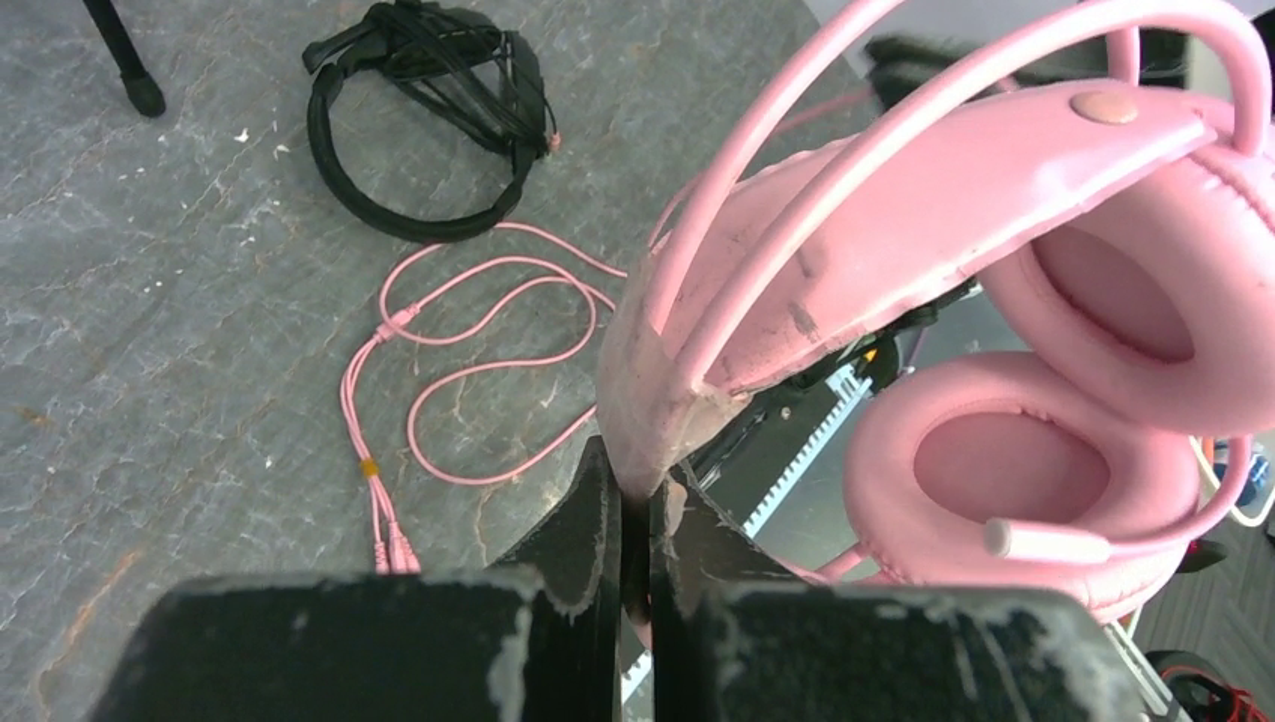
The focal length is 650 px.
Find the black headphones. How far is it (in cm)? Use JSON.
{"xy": [414, 41], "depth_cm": 45.0}
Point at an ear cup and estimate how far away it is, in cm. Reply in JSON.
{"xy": [1135, 294], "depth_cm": 16.1}
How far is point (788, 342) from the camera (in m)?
0.106
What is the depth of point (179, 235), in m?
0.418
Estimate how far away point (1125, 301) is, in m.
0.165
